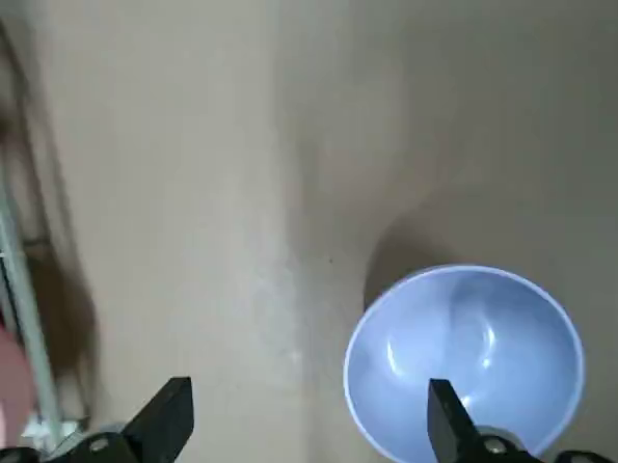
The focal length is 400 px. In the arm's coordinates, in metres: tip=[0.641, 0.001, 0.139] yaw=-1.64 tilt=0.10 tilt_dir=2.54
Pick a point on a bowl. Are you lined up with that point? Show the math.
Bowl: at (479, 327)
Where the gripper would land: (335, 287)
Offset right in the picture ≈ 0.097 m
Offset up in the picture ≈ -0.021 m
Picture right, in the arm's axes = (cos(yaw), sin(yaw)) = (cos(-1.64), sin(-1.64)) = (-0.069, -0.998)
Picture up, in the arm's axes = (-sin(yaw), cos(yaw)) = (0.998, -0.069)
Move = offset right * picture right + offset up * picture up = 0.097 * (-0.069, -0.998) + (-0.021) * (0.998, -0.069) = (-0.028, -0.095) m
Goal = tip + move = (0.641, 0.001) + (-0.028, -0.095) = (0.613, -0.094) m
Length of the move = sqrt((-0.028)^2 + (-0.095)^2) = 0.099 m
Lined up (within 0.02 m)? 0.099 >= 0.02, so no
